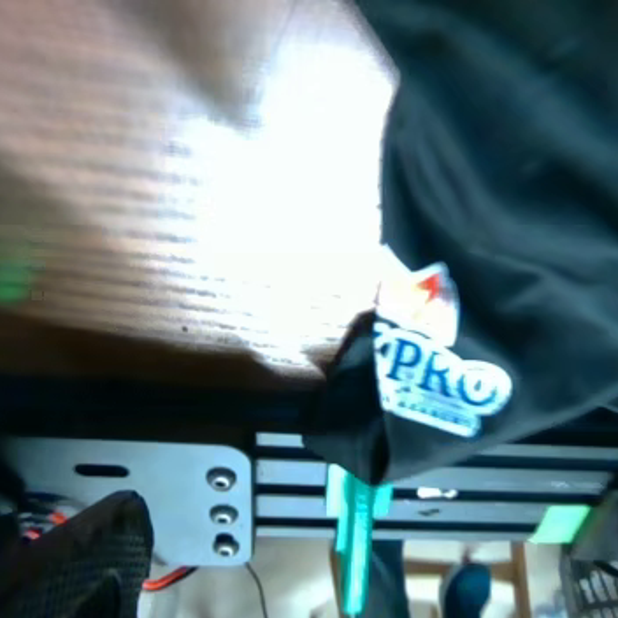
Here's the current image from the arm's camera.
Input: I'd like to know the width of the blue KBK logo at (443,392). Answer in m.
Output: 0.022 m
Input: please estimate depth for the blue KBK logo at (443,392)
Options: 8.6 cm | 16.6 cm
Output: 16.6 cm
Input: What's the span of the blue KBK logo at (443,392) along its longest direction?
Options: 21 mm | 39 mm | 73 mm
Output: 39 mm
